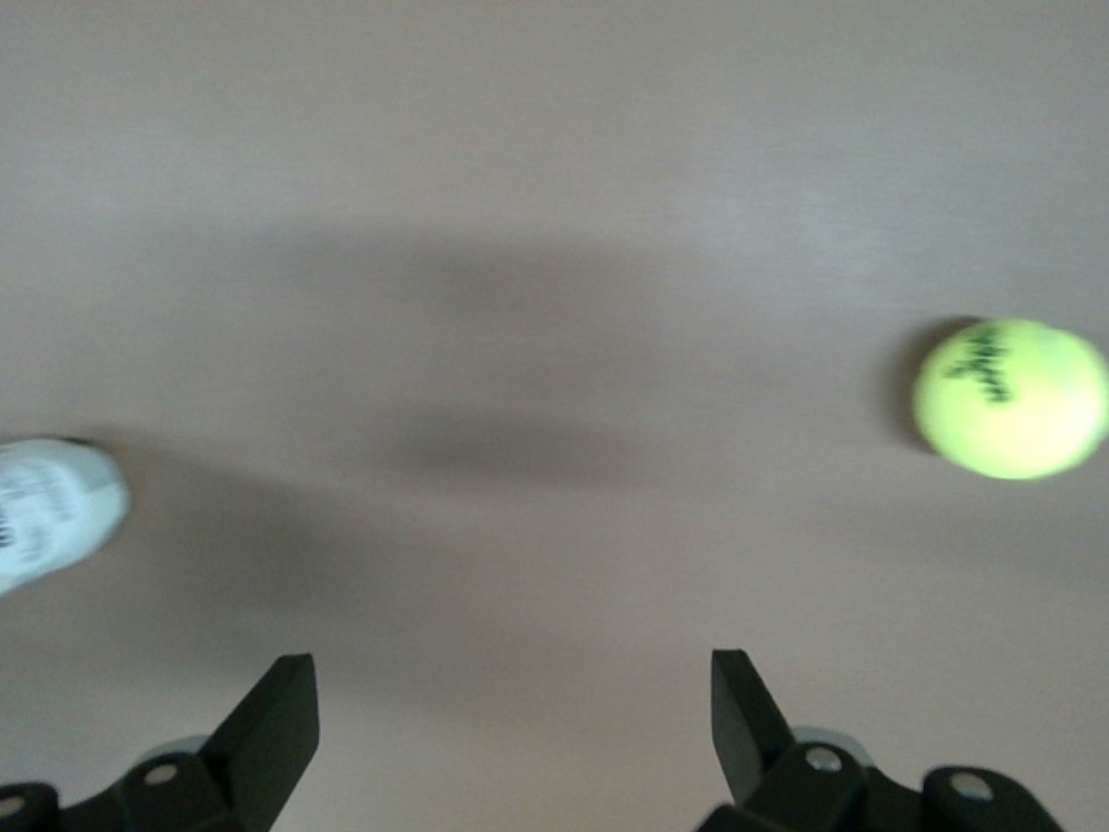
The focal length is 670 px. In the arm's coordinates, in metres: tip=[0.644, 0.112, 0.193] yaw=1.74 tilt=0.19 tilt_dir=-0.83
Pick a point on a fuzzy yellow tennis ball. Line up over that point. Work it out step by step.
Fuzzy yellow tennis ball: at (1011, 399)
Where the gripper would land: (594, 451)
Offset right in the picture ~ 0.172 m
Offset up in the picture ~ 0.043 m
Picture right, in the arm's axes = (cos(yaw), sin(yaw)) = (cos(1.74), sin(1.74)) = (-0.168, 0.986)
Picture up, in the arm's axes = (-sin(yaw), cos(yaw)) = (-0.986, -0.168)
Move = offset right * picture right + offset up * picture up = 0.172 * (-0.168, 0.986) + 0.043 * (-0.986, -0.168) = (-0.071, 0.162) m
Goal = tip + move = (0.644, 0.112) + (-0.071, 0.162) = (0.573, 0.274) m
Distance to move = sqrt((-0.071)**2 + 0.162**2) = 0.177 m
Lined up before moving (within 0.02 m)? 0.177 >= 0.02, so no
